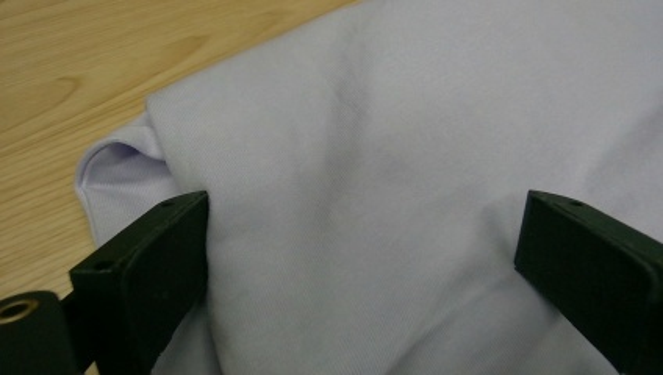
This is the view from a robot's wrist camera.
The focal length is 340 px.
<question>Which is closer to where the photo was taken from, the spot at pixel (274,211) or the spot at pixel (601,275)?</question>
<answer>The spot at pixel (601,275) is nearer the lens.</answer>
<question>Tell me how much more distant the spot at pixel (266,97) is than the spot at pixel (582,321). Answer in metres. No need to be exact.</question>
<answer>Roughly 0.04 m.</answer>
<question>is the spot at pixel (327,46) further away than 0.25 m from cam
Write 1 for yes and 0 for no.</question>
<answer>0</answer>
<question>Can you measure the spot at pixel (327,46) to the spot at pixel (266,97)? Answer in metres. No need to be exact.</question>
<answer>roughly 0.04 m</answer>
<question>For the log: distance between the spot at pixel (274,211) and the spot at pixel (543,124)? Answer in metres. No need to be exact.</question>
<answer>About 0.09 m, straight-line.</answer>
